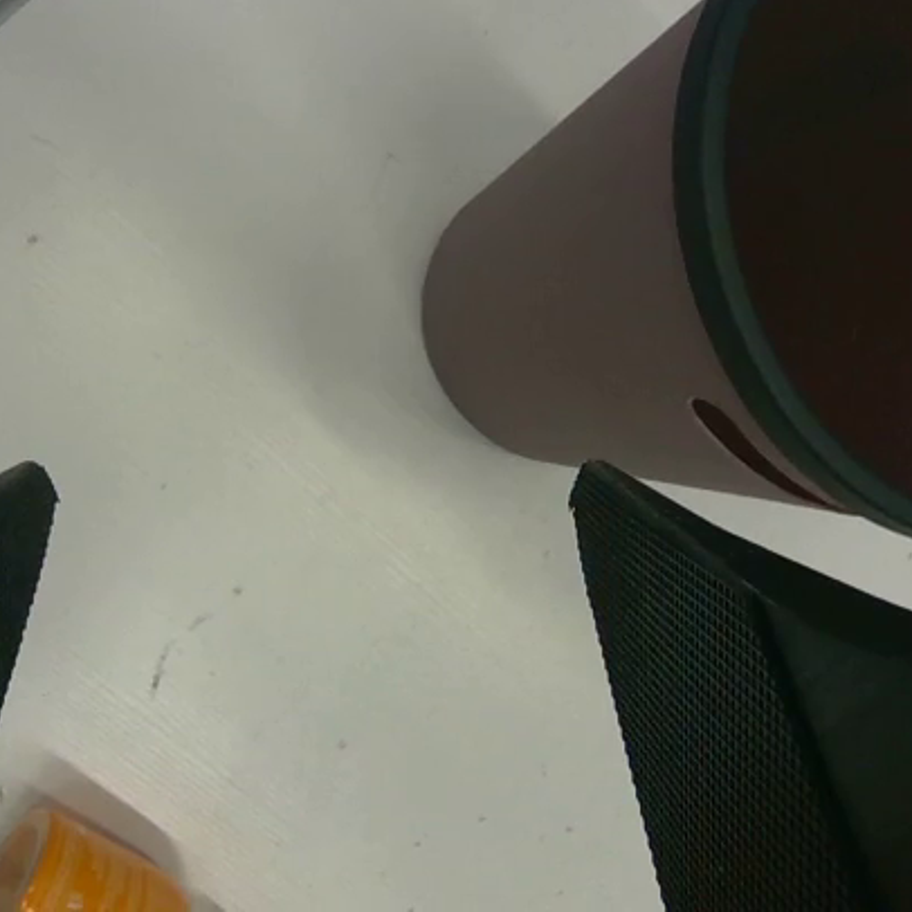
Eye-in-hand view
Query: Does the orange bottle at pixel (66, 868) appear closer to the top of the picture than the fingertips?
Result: no
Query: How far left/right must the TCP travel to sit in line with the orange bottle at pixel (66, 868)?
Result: left by 4.1 inches
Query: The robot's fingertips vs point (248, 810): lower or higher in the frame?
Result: higher
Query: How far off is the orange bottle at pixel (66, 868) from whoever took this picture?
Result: 13.5 inches
